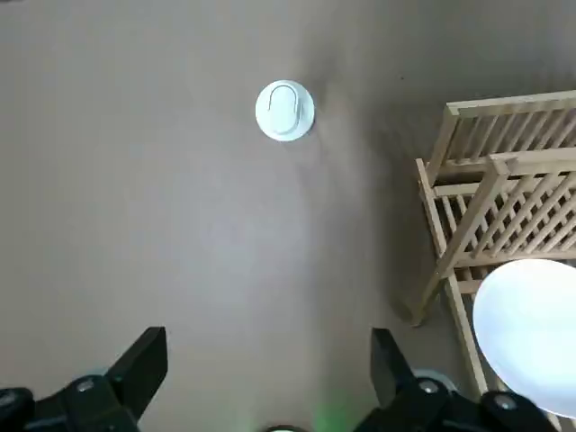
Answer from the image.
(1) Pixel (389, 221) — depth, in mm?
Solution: Looks like 602 millimetres.
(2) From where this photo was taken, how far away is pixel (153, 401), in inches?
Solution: Somewhere near 27.8 inches.
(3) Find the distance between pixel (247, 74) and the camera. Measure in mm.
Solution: Pixel (247, 74) sits about 559 millimetres away.
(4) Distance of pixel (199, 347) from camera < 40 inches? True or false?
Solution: True
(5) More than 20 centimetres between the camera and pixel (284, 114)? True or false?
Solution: True
